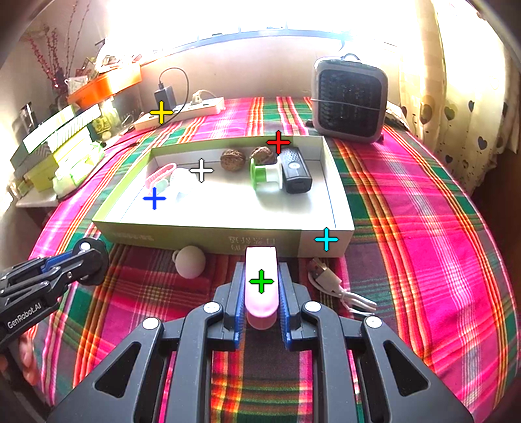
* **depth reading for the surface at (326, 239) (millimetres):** 131
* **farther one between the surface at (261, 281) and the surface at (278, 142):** surface at (278, 142)
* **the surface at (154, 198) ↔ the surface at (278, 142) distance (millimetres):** 165
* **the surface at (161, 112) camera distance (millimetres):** 430
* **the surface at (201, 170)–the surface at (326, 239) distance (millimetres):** 181
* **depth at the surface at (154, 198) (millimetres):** 218
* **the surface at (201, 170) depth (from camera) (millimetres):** 245
